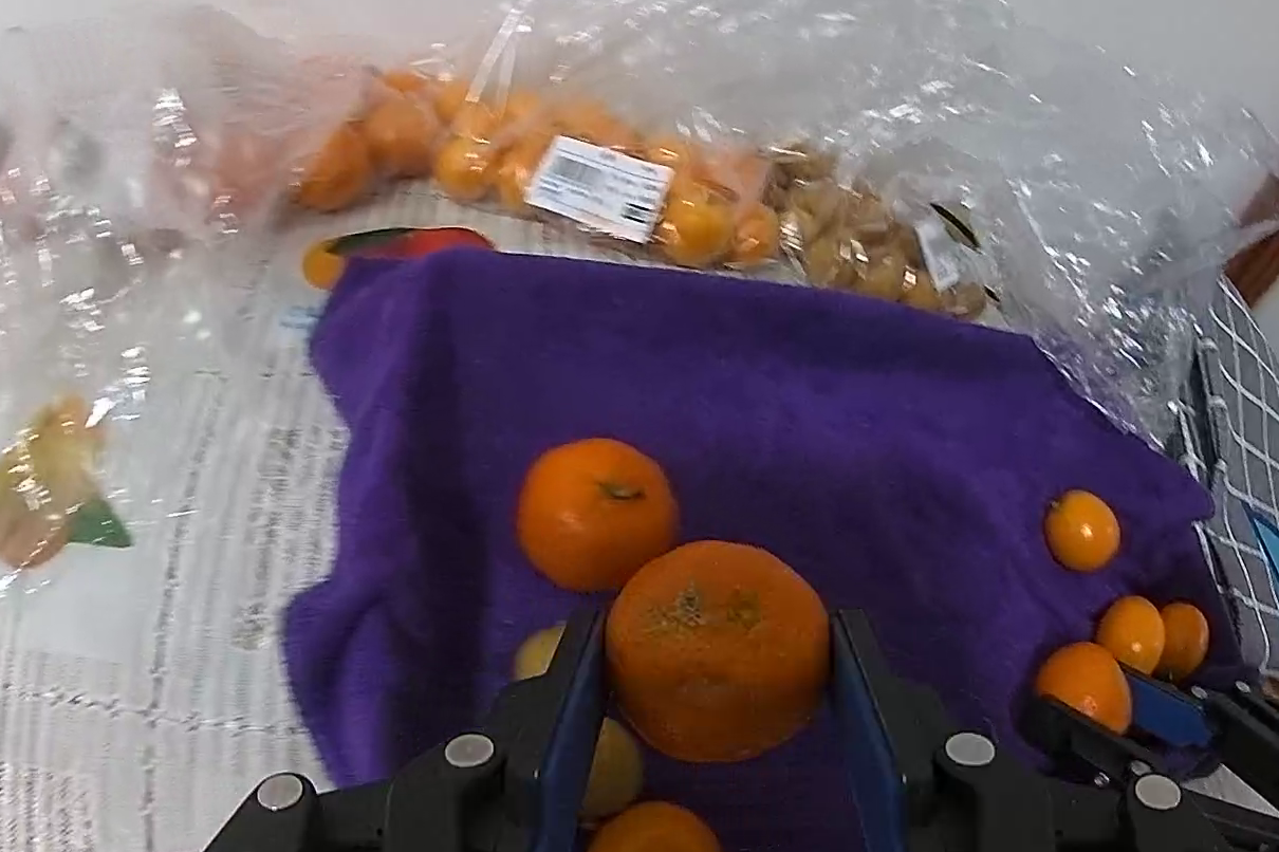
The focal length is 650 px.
**The large mandarin less wide than 1.6 centimetres? Yes or no?**
No.

**What's the spatial distance between the large mandarin at (718, 649) and the purple towel at (749, 385)? [centimetres]**
16.0 centimetres or so.

**Can you see whether the purple towel or the large mandarin is farther from the camera?**
Looks like the purple towel.

